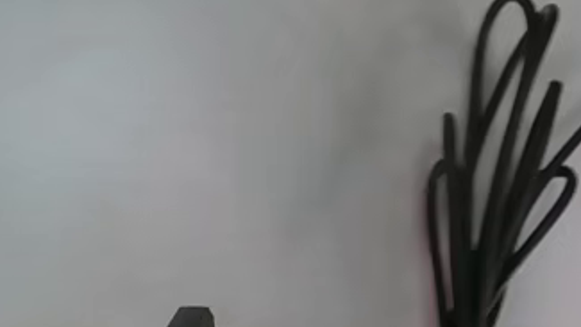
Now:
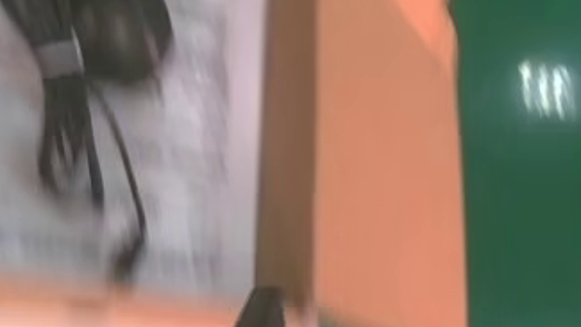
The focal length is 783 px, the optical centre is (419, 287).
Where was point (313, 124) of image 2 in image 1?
out of view
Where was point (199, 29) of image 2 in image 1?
out of view
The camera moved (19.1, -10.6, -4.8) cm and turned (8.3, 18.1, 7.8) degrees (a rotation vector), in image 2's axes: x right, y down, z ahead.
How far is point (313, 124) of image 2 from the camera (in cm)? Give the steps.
Match in image 1: out of view, so can't triangulate
Depth by eye ≈ 38.4 cm
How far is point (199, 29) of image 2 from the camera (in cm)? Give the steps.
Match in image 1: out of view, so can't triangulate
Depth by eye ≈ 39.4 cm
